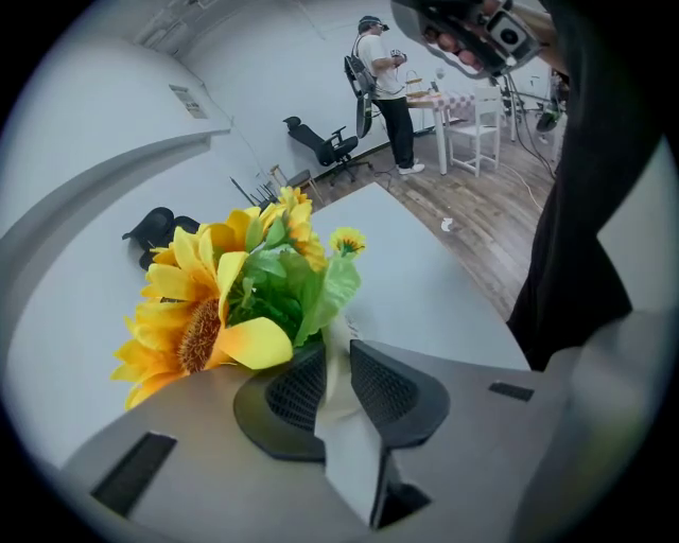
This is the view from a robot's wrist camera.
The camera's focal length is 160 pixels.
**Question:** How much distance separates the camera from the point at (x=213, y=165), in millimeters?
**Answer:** 1155 mm

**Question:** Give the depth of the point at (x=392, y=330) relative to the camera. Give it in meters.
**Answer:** 0.142 m

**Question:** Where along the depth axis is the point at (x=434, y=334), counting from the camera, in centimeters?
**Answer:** 12.3 cm

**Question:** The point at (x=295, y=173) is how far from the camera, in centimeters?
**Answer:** 214.2 cm

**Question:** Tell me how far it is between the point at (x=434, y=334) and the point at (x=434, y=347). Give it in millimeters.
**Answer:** 11 mm

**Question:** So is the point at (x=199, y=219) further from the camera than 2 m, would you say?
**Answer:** no

